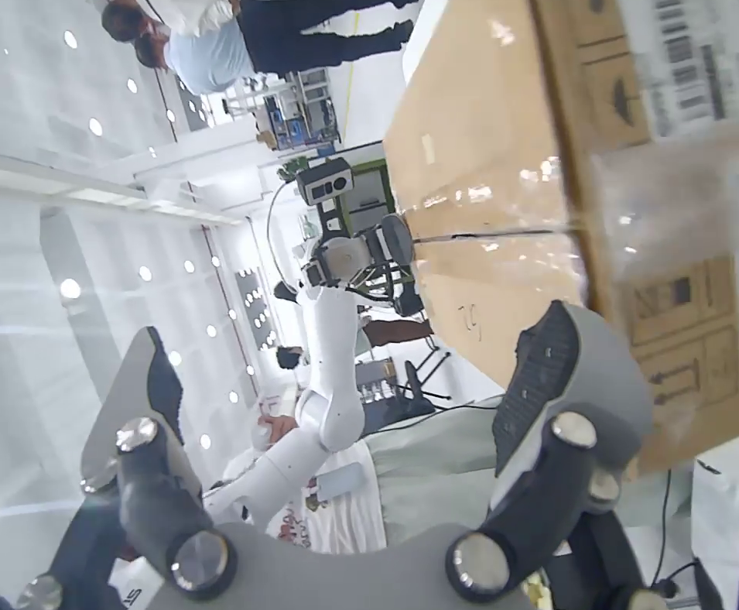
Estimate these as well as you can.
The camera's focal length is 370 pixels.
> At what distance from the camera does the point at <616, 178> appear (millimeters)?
136 mm.
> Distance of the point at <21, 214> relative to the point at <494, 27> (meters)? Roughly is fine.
5.17 m.
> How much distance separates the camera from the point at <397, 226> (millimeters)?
424 mm.
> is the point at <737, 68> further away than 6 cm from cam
Yes.
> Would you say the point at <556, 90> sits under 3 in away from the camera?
No.
